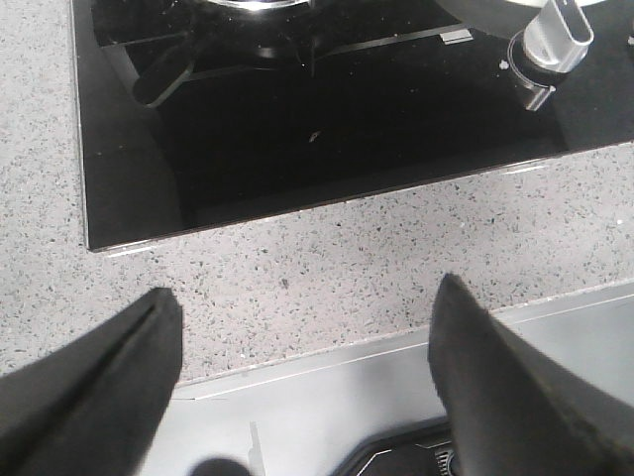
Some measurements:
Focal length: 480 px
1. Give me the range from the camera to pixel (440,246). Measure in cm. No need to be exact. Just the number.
29
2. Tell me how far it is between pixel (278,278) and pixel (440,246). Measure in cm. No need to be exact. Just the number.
10
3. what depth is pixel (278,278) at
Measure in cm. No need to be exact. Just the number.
29
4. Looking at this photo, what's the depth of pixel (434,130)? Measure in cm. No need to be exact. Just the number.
32
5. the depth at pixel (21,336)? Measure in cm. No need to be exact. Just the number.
28
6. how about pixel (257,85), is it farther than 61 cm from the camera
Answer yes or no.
no
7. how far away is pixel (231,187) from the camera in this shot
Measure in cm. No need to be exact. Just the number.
30
